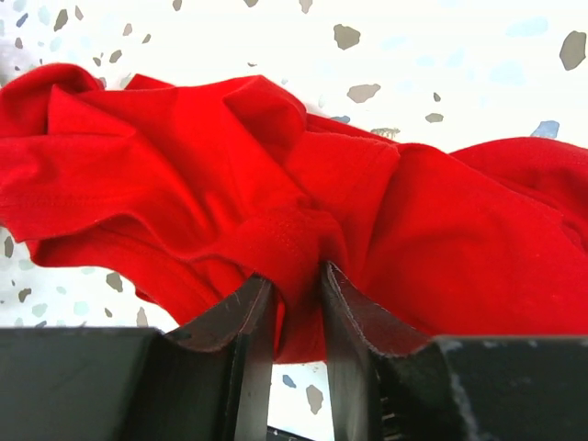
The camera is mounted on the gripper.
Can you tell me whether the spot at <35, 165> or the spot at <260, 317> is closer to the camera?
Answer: the spot at <260, 317>
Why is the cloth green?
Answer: The cloth is actually red, not green.
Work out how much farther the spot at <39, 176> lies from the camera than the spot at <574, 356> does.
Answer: 17.0 cm
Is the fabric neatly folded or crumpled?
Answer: The fabric is crumpled and bunched up.
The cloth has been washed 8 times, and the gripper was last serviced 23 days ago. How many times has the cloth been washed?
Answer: The cloth has been washed 8 times.
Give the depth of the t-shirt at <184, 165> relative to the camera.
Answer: 21.1 cm
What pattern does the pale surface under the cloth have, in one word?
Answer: Speckled
